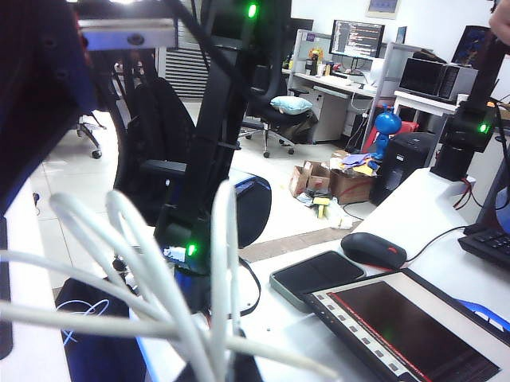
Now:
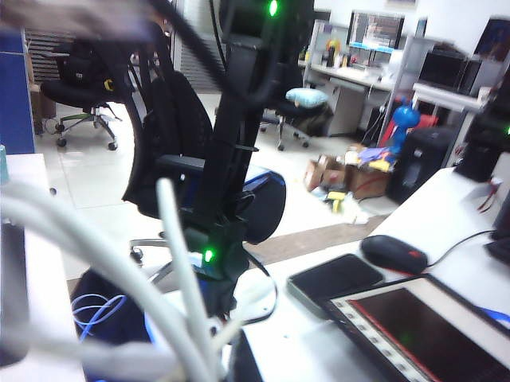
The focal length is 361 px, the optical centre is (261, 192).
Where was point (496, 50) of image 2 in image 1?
[473, 57]
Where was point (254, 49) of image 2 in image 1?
[235, 50]
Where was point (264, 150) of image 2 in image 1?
[249, 157]
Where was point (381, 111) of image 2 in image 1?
[363, 117]
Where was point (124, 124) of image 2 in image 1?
[108, 132]
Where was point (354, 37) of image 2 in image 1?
[336, 46]
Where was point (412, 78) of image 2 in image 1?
[393, 85]
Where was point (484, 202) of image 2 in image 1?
[459, 200]
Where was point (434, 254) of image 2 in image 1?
[412, 250]
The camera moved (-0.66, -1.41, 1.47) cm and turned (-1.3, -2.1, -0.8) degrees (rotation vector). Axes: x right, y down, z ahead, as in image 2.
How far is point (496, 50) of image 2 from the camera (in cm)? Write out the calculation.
In image 1: (473, 57)
Lens distortion: small
Without the rotation = (473, 57) rotated by (1.3, 2.1, 0.8) degrees = (495, 48)
Disparity in y = 48 - 50 = -2 px, too small to triangulate
Depth: about 279.8 cm
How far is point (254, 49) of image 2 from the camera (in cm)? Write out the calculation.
In image 1: (235, 50)
Lens distortion: small
Without the rotation = (235, 50) rotated by (1.3, 2.1, 0.8) degrees = (250, 40)
Disparity in y = 40 - 49 = -9 px, too small to triangulate
Depth: about 37.0 cm
